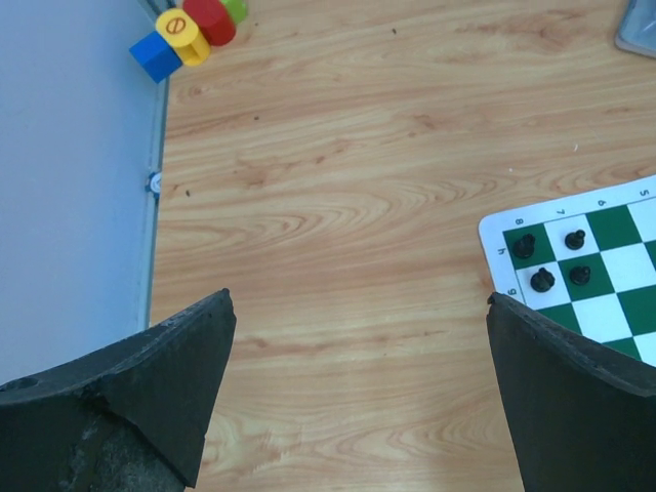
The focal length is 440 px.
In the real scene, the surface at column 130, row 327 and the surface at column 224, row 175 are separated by 181 mm, point to point.
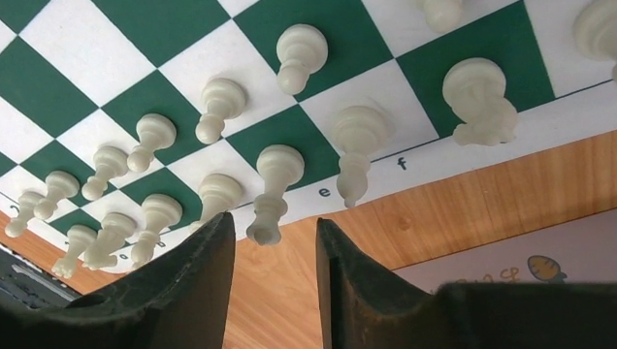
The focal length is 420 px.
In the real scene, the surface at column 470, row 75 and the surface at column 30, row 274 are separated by 334 mm, point to point.
